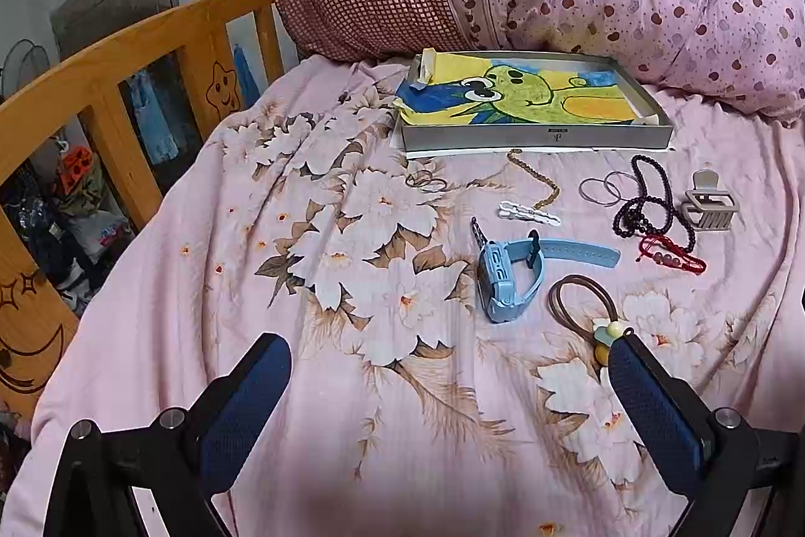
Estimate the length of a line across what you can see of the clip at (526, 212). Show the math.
Physical span ≈ 5.8 cm
Edge pixels: (498, 208), (559, 218)
Span in the image = √((559 - 498)² + (218 - 208)²) = 62 px
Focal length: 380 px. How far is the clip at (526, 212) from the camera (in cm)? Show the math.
Depth = focal length · physical span / span in the image = 380 · 5.8 / 62 = 35.5 cm
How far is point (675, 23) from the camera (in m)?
0.462
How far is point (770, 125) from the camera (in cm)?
46.3
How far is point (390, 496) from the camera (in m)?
0.167
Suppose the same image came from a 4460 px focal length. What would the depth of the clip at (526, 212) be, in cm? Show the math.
Depth = focal length · physical span / span in the image = 4460 · 5.8 / 62 = 417.2 cm
